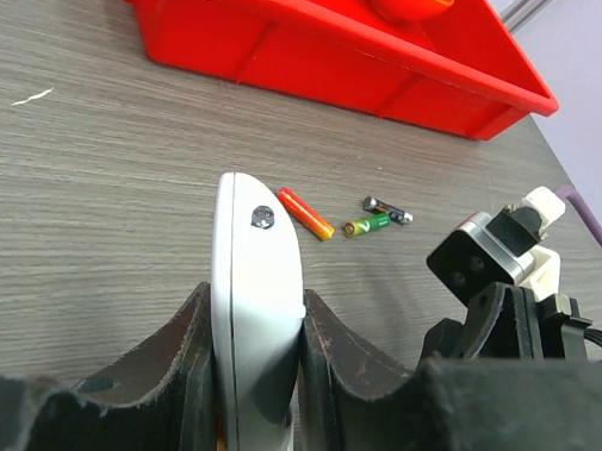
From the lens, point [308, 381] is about 3.9 inches away.
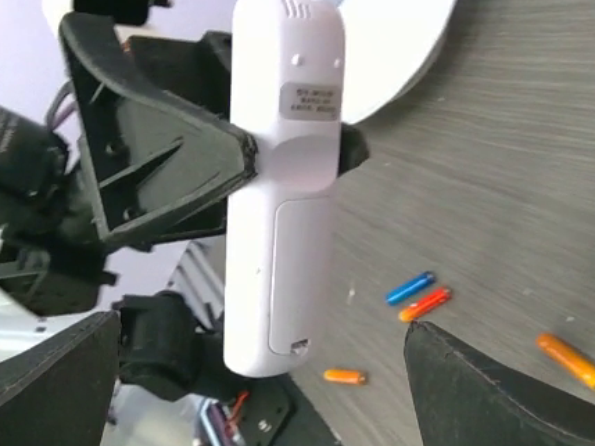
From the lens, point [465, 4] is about 20.3 inches away.
